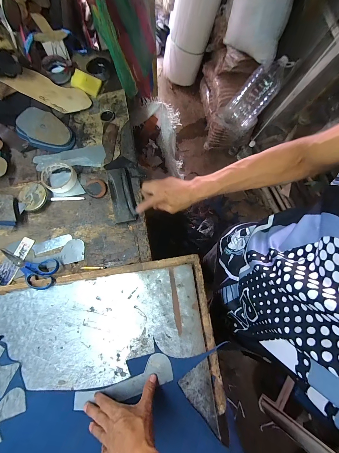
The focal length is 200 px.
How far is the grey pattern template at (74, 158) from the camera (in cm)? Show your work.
Edge pixels: (32, 161), (105, 155)
Actual size across the line of sight ≈ 21.3 cm
Apparent size = √((105 − 32)² + (161 − 155)²) = 73 px
Depth = focal length × actual size / apparent size = 200 × 21.3 / 73 = 58.4 cm
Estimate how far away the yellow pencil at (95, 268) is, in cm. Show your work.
Edge pixels: (80, 268), (107, 268)
Actual size across the line of sight ≈ 6.5 cm
Apparent size = 107 − 80 = 27 px
Depth = focal length × actual size / apparent size = 200 × 6.5 / 27 = 48.1 cm
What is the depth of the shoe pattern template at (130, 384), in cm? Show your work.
Edge pixels: (73, 406), (170, 363)
Actual size across the line of sight ≈ 21.6 cm
Apparent size = √((170 − 73)² + (406 − 363)²) = 106 px
Depth = focal length × actual size / apparent size = 200 × 21.6 / 106 = 40.8 cm
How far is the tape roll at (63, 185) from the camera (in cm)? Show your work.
Edge pixels: (40, 177), (77, 177)
Actual size across the line of sight ≈ 10.0 cm
Apparent size = 77 − 40 = 37 px
Depth = focal length × actual size / apparent size = 200 × 10.0 / 37 = 54.1 cm
